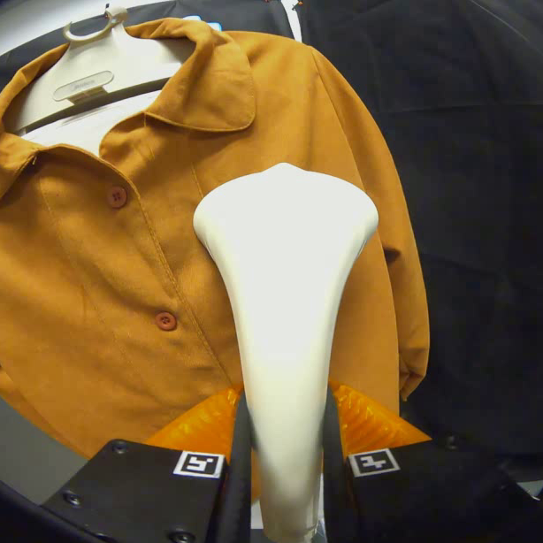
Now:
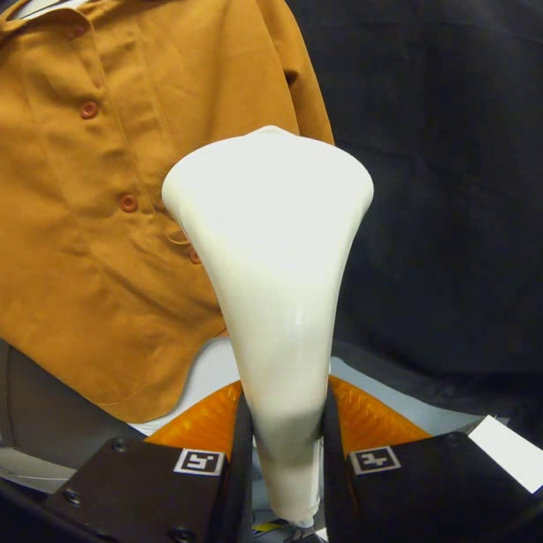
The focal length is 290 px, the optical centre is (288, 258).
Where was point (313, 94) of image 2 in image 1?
[415, 265]
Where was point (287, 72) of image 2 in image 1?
[390, 248]
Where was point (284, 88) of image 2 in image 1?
[387, 277]
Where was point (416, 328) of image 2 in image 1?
[484, 428]
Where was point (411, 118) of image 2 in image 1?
[496, 228]
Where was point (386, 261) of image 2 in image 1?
[463, 370]
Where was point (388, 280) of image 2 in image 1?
[464, 388]
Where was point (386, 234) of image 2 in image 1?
[465, 347]
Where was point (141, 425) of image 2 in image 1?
hidden
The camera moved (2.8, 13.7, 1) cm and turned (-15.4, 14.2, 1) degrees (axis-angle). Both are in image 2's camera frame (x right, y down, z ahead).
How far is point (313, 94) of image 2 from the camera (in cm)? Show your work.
Same point in image 1: (415, 265)
Lens distortion: too large to triangulate
Depth by eye ~ 26.6 cm
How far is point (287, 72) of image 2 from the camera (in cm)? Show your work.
Same point in image 1: (390, 248)
Lens distortion: too large to triangulate
Depth by eye ~ 23.3 cm
